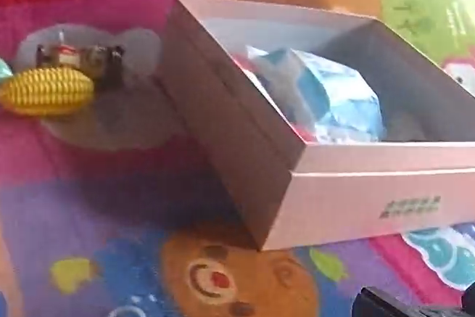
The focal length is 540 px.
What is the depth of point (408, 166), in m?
0.279
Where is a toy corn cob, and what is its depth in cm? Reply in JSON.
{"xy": [44, 91], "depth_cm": 33.1}
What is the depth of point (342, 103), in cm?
35.4
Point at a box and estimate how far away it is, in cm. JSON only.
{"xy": [298, 193], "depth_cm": 26.3}
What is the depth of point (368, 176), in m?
0.271
